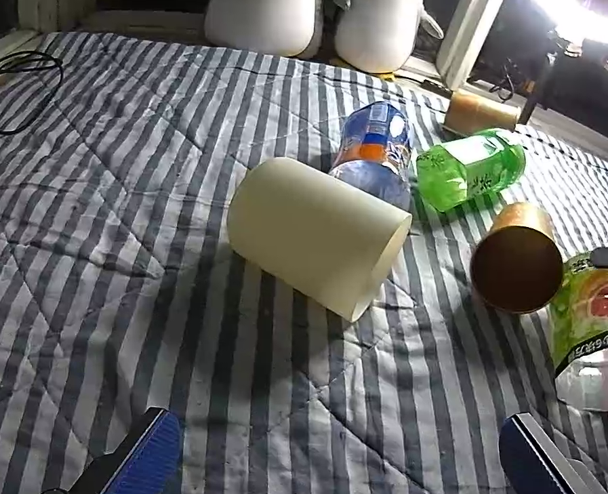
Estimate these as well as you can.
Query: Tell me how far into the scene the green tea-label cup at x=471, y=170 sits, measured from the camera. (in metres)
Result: 0.342 metres
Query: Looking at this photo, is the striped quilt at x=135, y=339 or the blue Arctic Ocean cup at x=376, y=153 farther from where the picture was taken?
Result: the blue Arctic Ocean cup
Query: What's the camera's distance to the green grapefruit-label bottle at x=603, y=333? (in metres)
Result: 0.212 metres
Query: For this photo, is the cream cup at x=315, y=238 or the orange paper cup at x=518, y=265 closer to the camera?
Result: the cream cup
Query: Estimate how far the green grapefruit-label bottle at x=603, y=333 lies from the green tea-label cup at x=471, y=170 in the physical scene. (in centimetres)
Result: 18.3 centimetres
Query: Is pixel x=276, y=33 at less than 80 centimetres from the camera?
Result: yes
